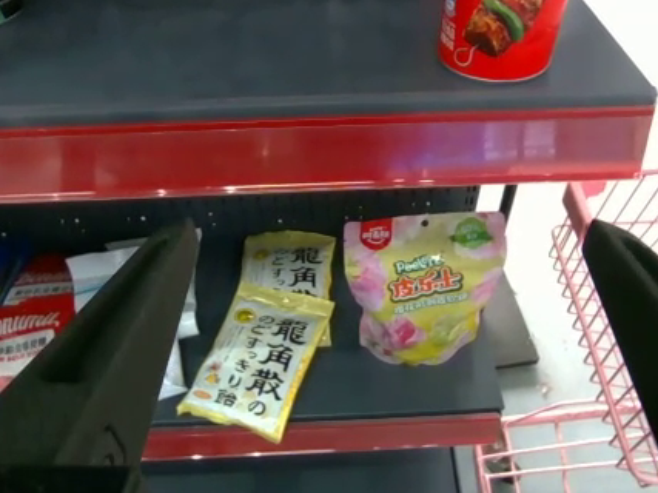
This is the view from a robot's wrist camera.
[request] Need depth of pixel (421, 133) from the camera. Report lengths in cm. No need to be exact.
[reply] 27 cm
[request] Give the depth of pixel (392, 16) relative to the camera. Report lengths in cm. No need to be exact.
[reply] 34 cm
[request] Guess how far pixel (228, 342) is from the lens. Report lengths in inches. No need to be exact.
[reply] 26 in
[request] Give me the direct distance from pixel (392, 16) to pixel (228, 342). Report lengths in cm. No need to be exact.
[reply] 45 cm
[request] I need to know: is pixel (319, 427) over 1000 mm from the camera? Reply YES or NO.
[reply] NO
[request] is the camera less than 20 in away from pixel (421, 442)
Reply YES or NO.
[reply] NO
